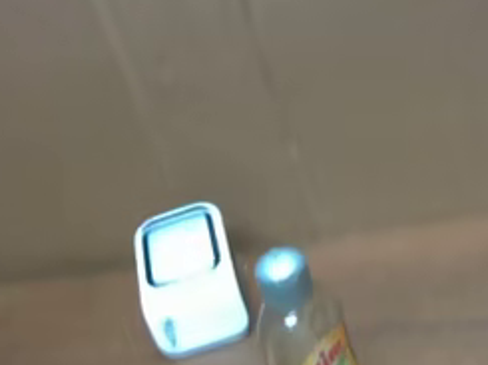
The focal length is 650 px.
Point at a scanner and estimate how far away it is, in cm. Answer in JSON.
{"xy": [188, 280], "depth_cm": 58.5}
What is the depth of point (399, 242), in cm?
65.0
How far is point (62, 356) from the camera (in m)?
0.662
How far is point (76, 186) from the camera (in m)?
0.728
